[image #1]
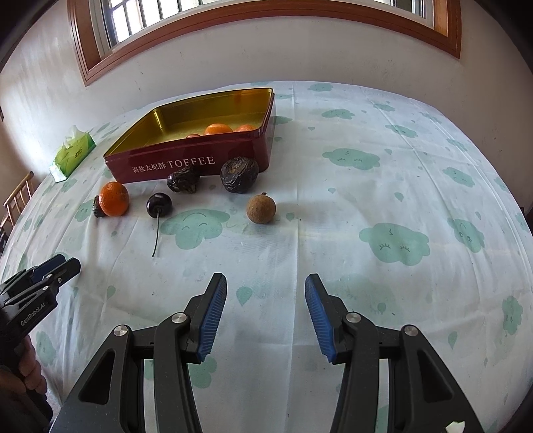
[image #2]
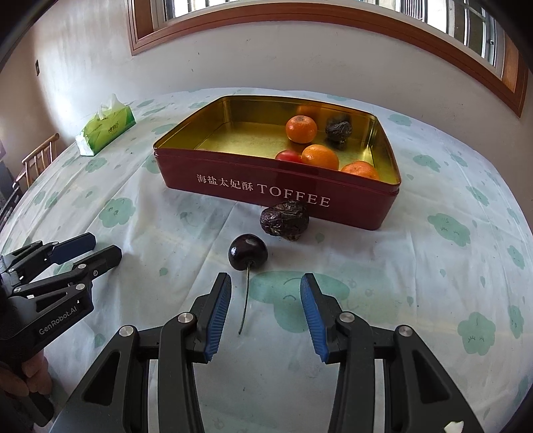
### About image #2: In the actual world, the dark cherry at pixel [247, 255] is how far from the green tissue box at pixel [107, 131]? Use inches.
roughly 16.6 inches

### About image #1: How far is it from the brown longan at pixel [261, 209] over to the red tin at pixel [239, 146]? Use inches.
roughly 3.1 inches

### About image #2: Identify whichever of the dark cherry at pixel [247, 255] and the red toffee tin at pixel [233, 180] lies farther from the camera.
the red toffee tin

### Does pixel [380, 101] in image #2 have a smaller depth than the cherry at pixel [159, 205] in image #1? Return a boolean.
false

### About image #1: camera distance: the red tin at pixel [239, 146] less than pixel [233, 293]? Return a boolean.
false

